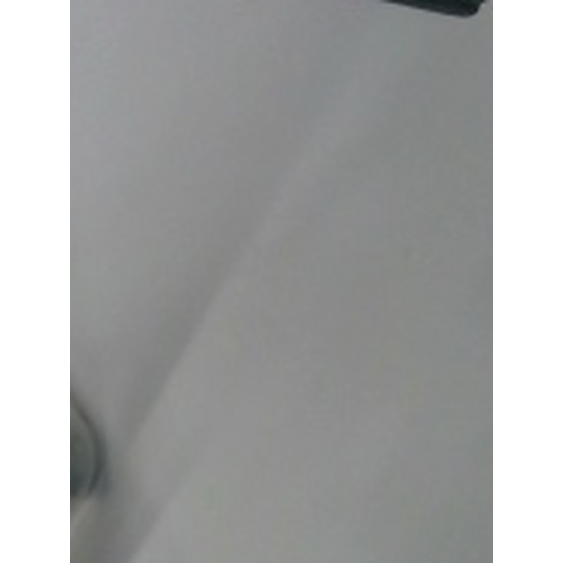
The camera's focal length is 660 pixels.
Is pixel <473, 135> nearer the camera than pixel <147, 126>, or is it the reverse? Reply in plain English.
Of the two, pixel <473, 135> and pixel <147, 126>, the one nearest the camera is pixel <473, 135>.

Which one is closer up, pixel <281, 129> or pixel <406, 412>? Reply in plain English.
In the comparison between pixel <281, 129> and pixel <406, 412>, the closer to the camera is pixel <406, 412>.

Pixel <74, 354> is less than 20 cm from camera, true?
Nope.

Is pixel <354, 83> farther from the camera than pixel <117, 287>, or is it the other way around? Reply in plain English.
Of pixel <354, 83> and pixel <117, 287>, the one sitting further away is pixel <117, 287>.

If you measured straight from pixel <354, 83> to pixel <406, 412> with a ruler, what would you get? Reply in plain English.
Pixel <354, 83> and pixel <406, 412> sit about 10.9 cm from each other.

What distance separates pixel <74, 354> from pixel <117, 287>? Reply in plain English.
A string stretched from pixel <74, 354> to pixel <117, 287> would measure 3.8 cm.

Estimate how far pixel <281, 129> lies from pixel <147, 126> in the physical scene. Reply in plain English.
Pixel <147, 126> and pixel <281, 129> sit about 7.0 cm from each other.

